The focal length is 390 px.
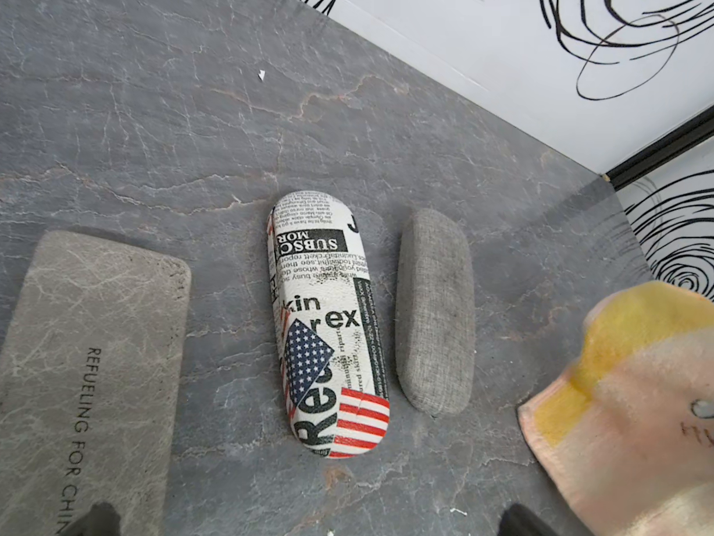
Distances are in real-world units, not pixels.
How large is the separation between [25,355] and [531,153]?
636 millimetres

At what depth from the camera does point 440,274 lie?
302 mm

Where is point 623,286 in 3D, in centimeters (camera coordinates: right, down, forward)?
(37.1, 2.7, 60.0)

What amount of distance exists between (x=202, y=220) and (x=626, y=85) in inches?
26.65

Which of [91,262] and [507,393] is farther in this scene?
[507,393]

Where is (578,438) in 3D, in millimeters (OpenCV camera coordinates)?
(173, 128, 325)

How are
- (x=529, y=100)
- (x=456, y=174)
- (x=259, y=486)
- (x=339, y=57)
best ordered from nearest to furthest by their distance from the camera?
(x=259, y=486)
(x=339, y=57)
(x=456, y=174)
(x=529, y=100)

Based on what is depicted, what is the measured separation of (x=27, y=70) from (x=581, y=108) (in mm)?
713

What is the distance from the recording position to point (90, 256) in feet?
0.532

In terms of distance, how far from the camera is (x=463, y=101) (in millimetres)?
551

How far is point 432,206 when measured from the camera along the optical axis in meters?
0.403

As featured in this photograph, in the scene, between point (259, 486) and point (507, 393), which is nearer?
point (259, 486)

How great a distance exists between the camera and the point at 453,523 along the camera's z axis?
0.256 meters

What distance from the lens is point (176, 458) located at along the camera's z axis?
0.177m

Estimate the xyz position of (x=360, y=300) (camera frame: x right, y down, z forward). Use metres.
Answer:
(0.000, 0.019, 0.239)

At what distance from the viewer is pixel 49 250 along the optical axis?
6.04 inches

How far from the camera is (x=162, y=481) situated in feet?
0.470

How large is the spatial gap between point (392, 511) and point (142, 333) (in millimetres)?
177

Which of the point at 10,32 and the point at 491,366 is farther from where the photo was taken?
the point at 491,366

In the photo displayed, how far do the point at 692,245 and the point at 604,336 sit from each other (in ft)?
1.732

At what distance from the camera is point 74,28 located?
0.247m

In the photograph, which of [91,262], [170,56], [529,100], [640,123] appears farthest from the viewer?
[640,123]

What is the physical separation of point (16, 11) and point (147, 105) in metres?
0.088
